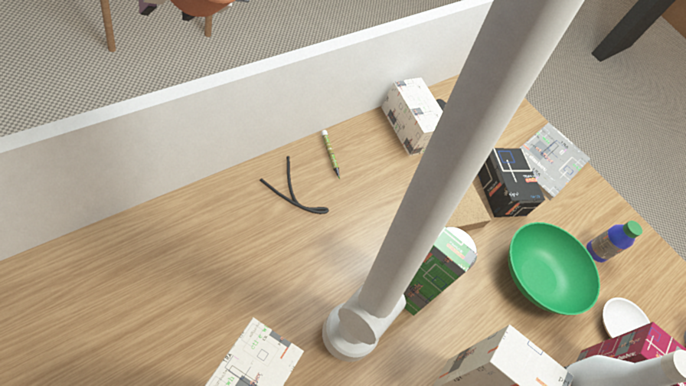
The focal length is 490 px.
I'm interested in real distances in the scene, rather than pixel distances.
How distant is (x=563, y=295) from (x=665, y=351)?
0.205m

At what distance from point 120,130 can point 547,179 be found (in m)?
0.810

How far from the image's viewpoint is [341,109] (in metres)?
0.926

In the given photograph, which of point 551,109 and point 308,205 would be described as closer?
point 308,205

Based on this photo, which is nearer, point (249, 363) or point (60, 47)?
point (249, 363)

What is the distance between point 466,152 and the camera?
0.367 m

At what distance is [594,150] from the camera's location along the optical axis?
7.616 feet

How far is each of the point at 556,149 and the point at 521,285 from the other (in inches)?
15.66

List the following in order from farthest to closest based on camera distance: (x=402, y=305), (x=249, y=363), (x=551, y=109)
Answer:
1. (x=551, y=109)
2. (x=402, y=305)
3. (x=249, y=363)

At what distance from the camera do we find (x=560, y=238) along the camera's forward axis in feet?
2.980

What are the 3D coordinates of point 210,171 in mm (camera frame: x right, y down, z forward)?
(-220, -35, 817)

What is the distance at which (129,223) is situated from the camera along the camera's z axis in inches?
29.29

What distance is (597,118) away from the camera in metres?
2.461

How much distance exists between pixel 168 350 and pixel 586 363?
53.9cm

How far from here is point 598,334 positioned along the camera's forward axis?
2.830ft

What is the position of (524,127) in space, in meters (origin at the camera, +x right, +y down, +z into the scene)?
(0.407, -0.147, 1.103)

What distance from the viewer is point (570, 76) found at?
8.503ft
